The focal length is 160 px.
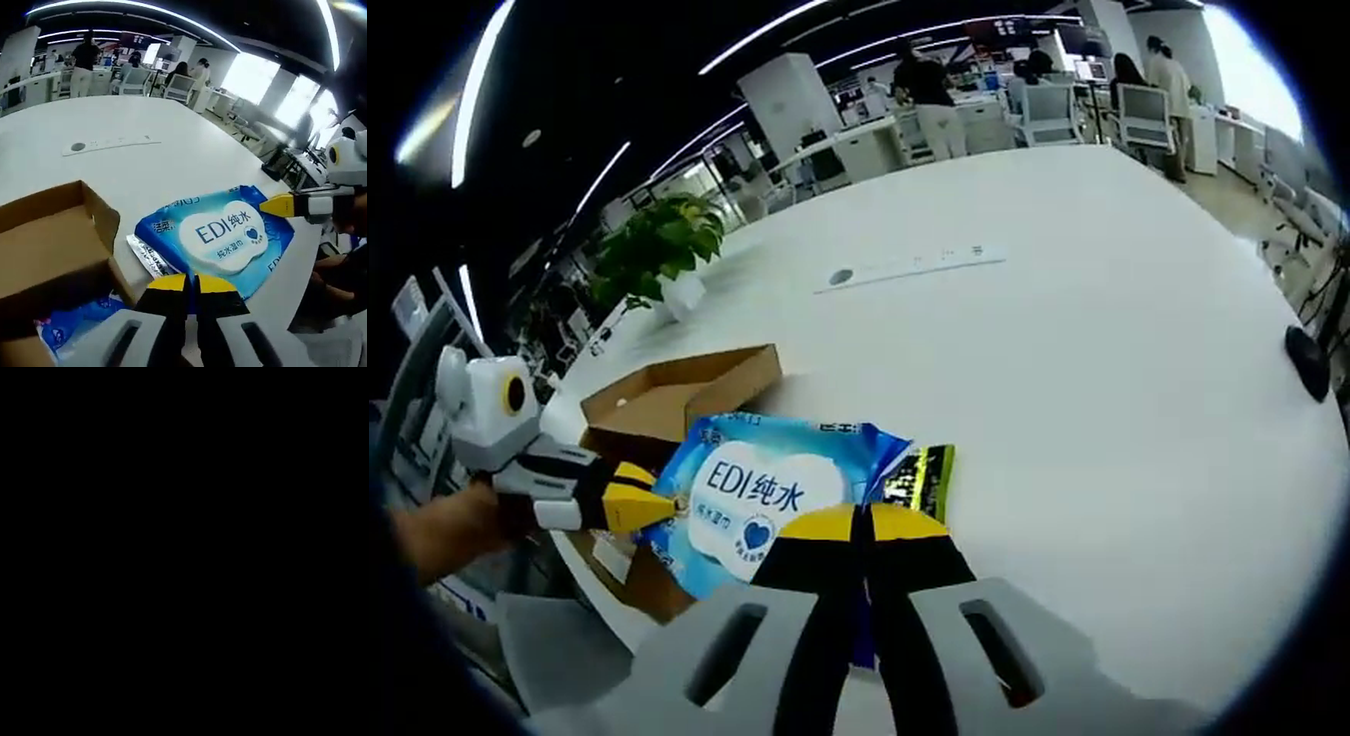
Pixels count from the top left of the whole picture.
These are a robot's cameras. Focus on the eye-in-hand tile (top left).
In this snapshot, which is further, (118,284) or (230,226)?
(230,226)

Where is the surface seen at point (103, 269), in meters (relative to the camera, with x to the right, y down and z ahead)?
(-0.072, 0.072, 0.115)

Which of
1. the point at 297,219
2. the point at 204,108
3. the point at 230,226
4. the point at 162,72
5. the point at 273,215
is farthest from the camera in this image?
the point at 204,108

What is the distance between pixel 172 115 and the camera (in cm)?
73.5

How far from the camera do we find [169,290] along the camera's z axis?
7.8 centimetres

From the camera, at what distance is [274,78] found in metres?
3.160

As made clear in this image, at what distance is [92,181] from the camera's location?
0.285 metres

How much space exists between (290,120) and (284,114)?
0.697ft

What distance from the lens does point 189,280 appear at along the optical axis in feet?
0.334

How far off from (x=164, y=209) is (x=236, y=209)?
87mm

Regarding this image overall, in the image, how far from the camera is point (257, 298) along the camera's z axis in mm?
202

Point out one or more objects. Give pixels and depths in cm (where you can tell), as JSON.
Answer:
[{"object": "white table", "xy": [170, 146], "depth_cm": 48.6}, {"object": "open shoe box", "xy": [33, 245]}, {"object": "wipes pack", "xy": [220, 239], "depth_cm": 14.2}]

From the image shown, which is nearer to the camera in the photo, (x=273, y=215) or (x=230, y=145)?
(x=273, y=215)

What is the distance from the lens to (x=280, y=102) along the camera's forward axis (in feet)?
10.677

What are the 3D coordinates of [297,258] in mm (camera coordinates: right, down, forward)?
(288, 184, 298)

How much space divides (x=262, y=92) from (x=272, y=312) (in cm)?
477.1

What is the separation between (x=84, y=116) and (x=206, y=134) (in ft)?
1.662

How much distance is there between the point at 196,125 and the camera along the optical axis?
0.737 metres
